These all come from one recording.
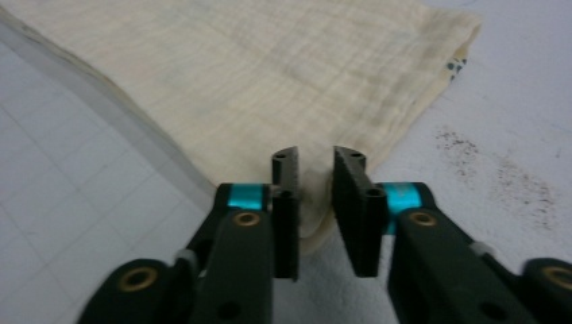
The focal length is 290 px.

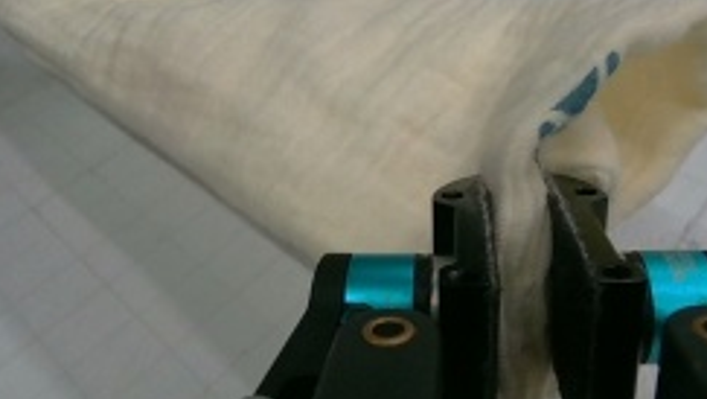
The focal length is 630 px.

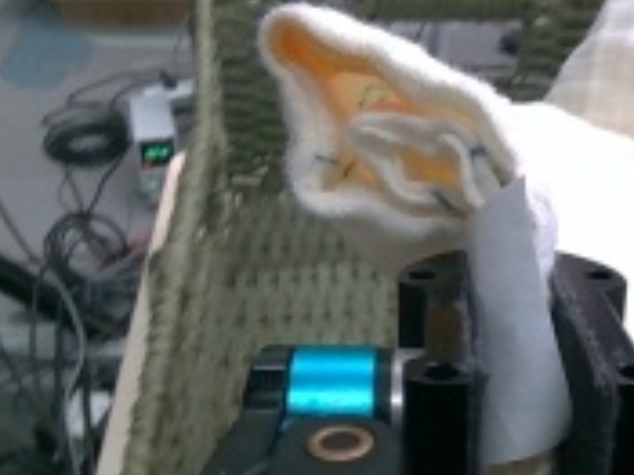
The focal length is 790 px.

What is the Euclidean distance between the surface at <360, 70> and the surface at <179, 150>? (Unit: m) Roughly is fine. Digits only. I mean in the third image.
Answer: 1.59
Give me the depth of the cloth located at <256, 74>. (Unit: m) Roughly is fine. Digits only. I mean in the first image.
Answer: 0.15
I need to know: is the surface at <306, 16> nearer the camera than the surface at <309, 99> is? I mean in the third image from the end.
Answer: no
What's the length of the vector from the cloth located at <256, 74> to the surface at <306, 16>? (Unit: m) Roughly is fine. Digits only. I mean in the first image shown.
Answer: 0.05
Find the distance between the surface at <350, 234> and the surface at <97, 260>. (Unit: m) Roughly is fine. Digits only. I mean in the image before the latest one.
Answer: 0.12
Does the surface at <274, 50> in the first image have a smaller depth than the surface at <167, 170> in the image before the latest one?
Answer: yes
